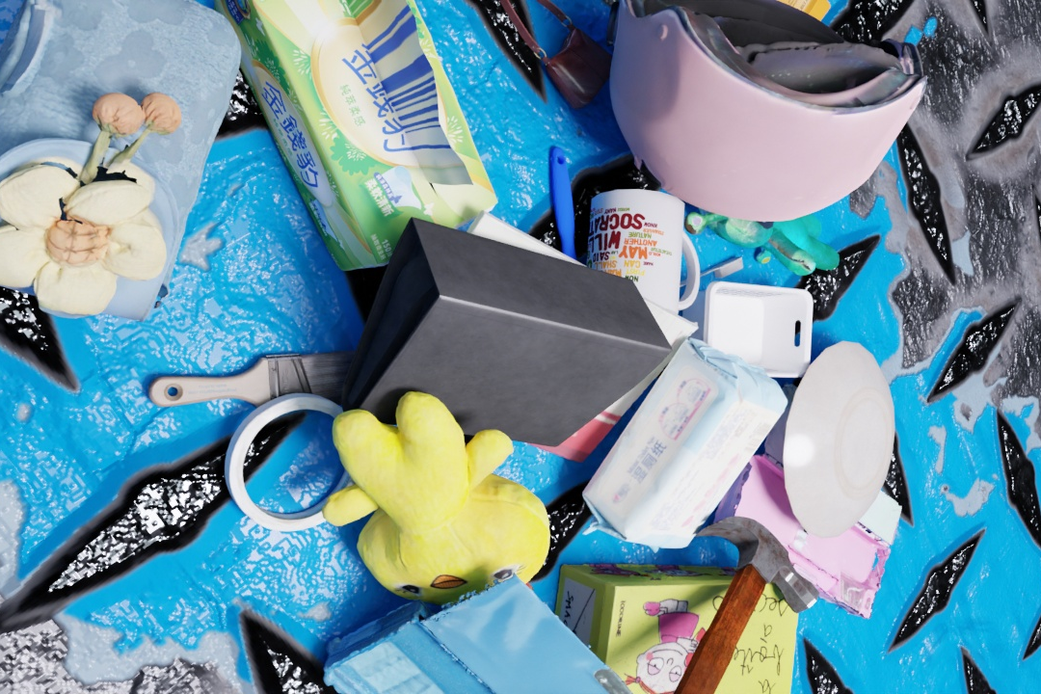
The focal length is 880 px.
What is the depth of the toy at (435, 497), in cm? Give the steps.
Edge pixels: (323, 511), (546, 511)
Actual size parallel to the image plane ≈ 15.0 cm
Size in the image = 546 - 323 = 223 px
Distance from the camera = focal length * actual size / size in the image = 880 * 15.0 / 223 = 59.2 cm
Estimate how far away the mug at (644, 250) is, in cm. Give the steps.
Edge pixels: (656, 191), (656, 305)
Actual size parallel to the image plane ≈ 9.2 cm
Size in the image = 305 - 191 = 114 px
Distance from the camera = focal length * actual size / size in the image = 880 * 9.2 / 114 = 71.0 cm
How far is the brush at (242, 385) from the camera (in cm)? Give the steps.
Edge pixels: (151, 383), (346, 376)
Actual size parallel to the image plane ≈ 13.0 cm
Size in the image = sqrt((346 - 151)^2 + (383 - 376)^2) = 195 px
Distance from the camera = focal length * actual size / size in the image = 880 * 13.0 / 195 = 58.7 cm
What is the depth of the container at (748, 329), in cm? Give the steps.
Edge pixels: (684, 313), (813, 313)
Actual size parallel to the image plane ≈ 11.5 cm
Size in the image = 813 - 684 = 129 px
Distance from the camera = focal length * actual size / size in the image = 880 * 11.5 / 129 = 78.4 cm
